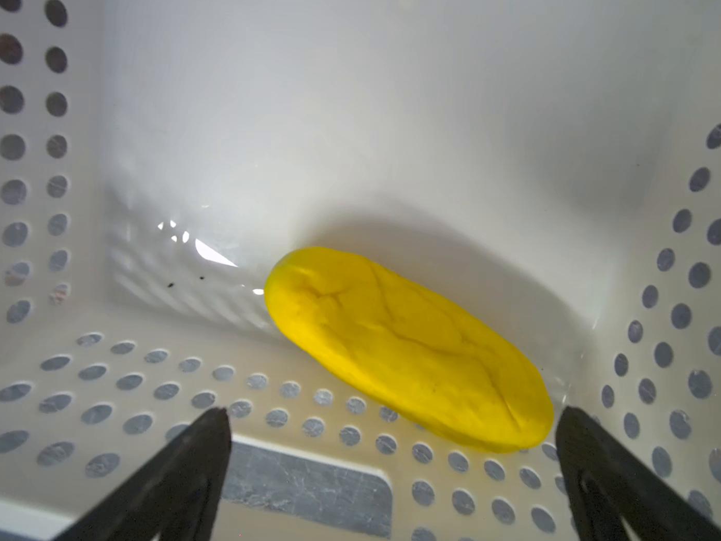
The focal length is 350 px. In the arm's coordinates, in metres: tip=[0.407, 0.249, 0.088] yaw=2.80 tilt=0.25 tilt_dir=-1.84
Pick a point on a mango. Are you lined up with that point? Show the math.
Mango: at (405, 351)
Where the gripper would land: (392, 359)
Offset right in the picture ≈ 0.005 m
Offset up in the picture ≈ 0.002 m
Picture right, in the arm's axes = (cos(yaw), sin(yaw)) = (cos(2.80), sin(2.80)) = (-0.942, 0.335)
Picture up, in the arm's axes = (-sin(yaw), cos(yaw)) = (-0.335, -0.942)
Move = offset right × picture right + offset up × picture up = 0.005 × (-0.942, 0.335) + 0.002 × (-0.335, -0.942) = (-0.005, 0.000) m
Target = tip + move = (0.407, 0.249) + (-0.005, 0.000) = (0.402, 0.249) m
Distance to move = √((-0.005)² + 0.000²) = 0.005 m
Lined up (within 0.02 m)? 0.005 < 0.02, so yes
